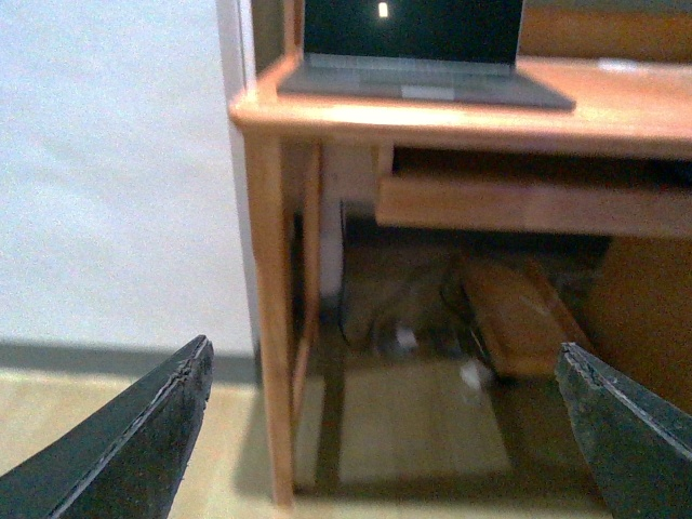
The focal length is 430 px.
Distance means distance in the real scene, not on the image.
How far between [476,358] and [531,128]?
2.822 feet

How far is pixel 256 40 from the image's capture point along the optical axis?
0.739m

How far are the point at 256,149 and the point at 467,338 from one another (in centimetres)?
94.7

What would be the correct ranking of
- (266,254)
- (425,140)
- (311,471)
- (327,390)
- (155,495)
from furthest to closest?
(327,390), (311,471), (266,254), (425,140), (155,495)

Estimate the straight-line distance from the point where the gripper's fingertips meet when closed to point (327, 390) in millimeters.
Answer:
978

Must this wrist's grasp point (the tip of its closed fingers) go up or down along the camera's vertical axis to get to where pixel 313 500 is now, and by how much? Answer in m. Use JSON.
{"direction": "down", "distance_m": 0.427}

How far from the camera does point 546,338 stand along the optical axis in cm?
106.6

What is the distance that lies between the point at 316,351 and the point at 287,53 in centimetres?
73.1

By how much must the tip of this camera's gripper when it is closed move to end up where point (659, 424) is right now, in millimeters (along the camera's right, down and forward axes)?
(44, 6, -29)

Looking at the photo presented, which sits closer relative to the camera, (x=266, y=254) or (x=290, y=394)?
(x=266, y=254)

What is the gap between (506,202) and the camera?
16.62 inches

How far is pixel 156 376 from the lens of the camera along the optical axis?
0.082 metres

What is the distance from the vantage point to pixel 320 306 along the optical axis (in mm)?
1171

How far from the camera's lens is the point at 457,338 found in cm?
120.1

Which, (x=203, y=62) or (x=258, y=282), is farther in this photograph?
(x=203, y=62)

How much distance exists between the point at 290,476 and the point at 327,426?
0.218 meters

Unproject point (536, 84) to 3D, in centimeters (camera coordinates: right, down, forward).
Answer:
(21.6, -20.4, 48.4)

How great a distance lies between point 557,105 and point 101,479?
18.29 inches

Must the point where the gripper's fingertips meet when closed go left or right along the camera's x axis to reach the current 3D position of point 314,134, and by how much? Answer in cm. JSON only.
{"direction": "left", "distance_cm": 3.8}

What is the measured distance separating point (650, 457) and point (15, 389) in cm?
128.8

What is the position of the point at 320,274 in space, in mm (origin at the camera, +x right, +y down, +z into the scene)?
(-64, 22, 1109)

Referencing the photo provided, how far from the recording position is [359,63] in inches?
22.48

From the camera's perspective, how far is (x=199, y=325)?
94.7cm

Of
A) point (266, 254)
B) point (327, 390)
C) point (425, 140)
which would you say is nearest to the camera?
point (425, 140)

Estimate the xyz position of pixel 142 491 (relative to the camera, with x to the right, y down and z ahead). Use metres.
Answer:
(-0.035, 0.039, 0.073)

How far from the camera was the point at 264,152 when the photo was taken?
0.421m

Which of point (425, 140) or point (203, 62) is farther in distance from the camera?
point (203, 62)
